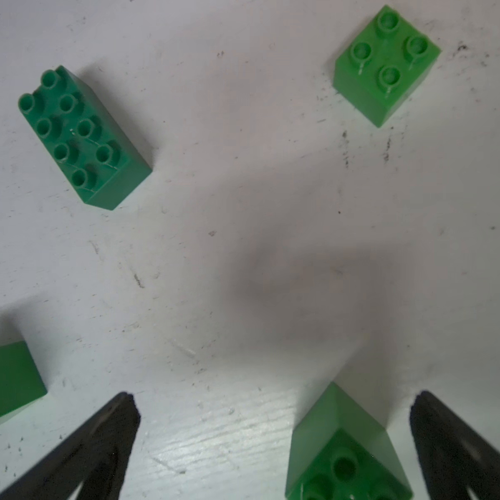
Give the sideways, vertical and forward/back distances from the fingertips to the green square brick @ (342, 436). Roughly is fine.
2 cm to the right; 1 cm down; 0 cm back
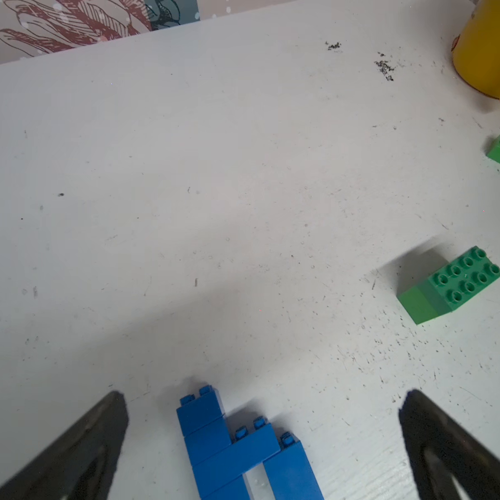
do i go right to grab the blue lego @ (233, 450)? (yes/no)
No
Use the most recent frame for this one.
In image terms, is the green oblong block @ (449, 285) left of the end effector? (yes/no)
No
